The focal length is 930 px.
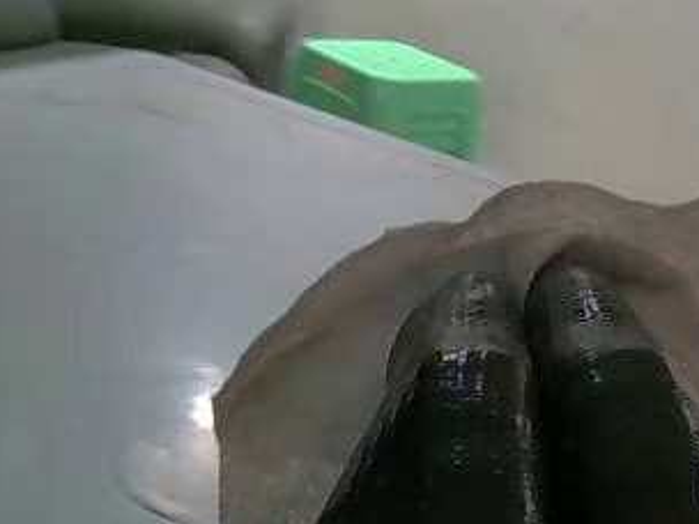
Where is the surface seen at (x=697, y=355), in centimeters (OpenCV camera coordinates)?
(4.2, 1.1, 10.9)

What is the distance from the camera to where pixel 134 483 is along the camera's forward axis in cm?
29.1

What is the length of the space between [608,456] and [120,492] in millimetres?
247

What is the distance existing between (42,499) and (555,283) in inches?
9.00

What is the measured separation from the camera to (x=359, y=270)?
12.4 centimetres

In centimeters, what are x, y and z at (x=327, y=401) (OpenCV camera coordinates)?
(-0.2, 1.7, 11.7)

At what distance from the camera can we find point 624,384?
0.068m

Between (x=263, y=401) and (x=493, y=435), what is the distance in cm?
6.2

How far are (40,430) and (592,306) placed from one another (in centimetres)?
26.5

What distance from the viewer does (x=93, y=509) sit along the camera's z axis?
0.916 ft

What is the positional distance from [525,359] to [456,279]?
0.074ft

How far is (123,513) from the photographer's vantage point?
279mm

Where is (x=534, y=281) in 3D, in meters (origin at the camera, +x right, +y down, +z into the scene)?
(0.019, 0.002, 0.096)

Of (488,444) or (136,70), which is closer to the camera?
(488,444)

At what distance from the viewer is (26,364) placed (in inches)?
13.76

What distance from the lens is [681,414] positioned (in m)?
0.066

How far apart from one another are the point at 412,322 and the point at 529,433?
2.1 centimetres

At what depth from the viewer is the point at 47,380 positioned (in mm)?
342

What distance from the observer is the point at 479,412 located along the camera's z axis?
67mm
